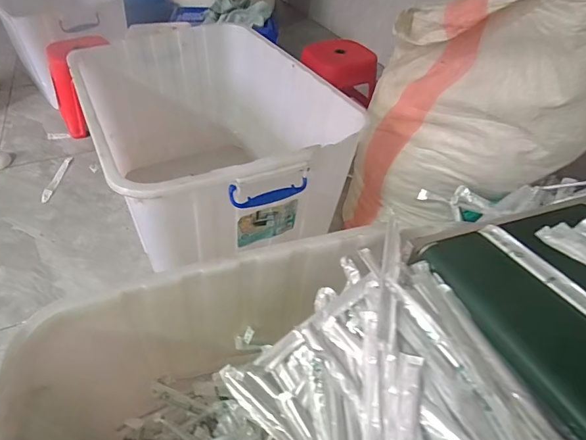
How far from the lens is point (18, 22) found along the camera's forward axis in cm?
153.6

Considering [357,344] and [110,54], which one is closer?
[357,344]

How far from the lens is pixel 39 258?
3.575 feet

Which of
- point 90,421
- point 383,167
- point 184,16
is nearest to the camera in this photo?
point 90,421

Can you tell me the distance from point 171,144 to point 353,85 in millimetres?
735

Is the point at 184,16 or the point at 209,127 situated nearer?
the point at 209,127

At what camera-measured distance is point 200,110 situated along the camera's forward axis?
1.383m

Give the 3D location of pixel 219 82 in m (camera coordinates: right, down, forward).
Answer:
(-0.265, -0.490, 1.358)

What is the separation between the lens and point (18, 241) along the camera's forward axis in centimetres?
113.8

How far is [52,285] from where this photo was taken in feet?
3.462

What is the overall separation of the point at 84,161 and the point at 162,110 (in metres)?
0.378

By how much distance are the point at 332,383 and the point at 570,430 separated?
0.859 feet

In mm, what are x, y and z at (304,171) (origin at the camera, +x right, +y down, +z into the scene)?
(20, -97, 789)

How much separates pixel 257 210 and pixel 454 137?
477 mm

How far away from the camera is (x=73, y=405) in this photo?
24.02 inches

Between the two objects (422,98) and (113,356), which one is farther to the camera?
(422,98)

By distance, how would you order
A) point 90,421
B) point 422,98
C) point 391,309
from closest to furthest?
point 391,309 → point 90,421 → point 422,98

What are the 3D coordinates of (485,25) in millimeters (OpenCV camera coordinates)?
(358, -367, 783)

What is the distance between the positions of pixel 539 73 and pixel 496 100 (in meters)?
0.085

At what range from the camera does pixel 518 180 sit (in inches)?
36.09

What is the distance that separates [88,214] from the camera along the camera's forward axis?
49.01 inches

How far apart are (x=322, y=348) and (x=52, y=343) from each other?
0.404 m

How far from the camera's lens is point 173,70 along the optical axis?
49.95 inches
